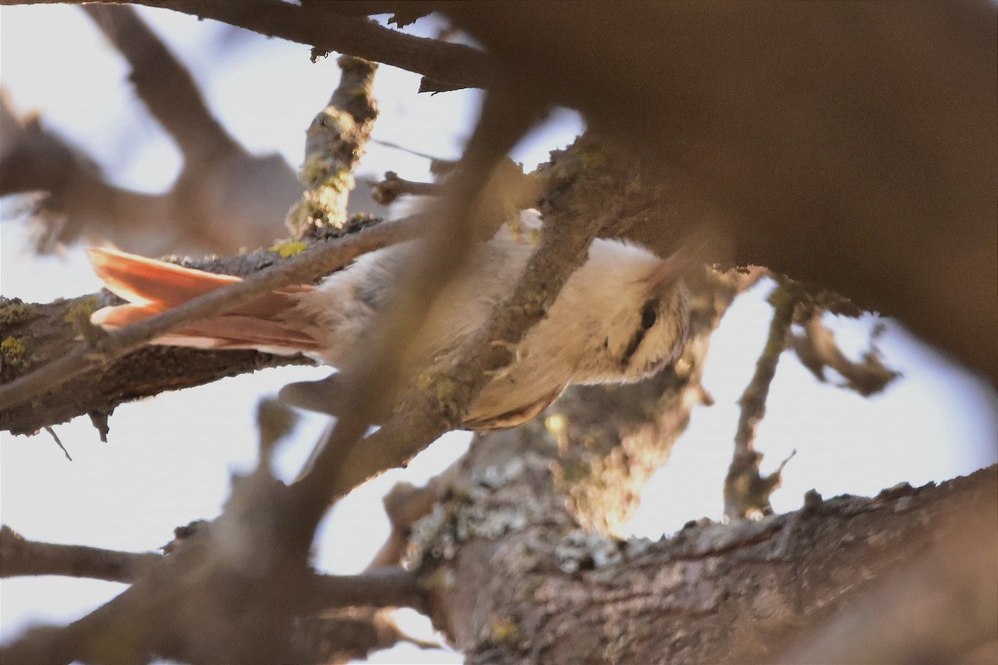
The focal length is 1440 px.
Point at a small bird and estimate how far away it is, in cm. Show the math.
Location: (344, 308)
Endpoints: (95, 313), (684, 328)
Apparent size = sqrt((684 - 95)**2 + (328 - 313)**2) = 589 px
Physical size ~ 14.5 cm
Depth = focal length * physical size / apparent size = 1440 * 14.5 / 589 = 35.4 cm
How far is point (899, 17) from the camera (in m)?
0.192
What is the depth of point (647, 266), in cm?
36.6
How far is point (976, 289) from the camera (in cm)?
21.0
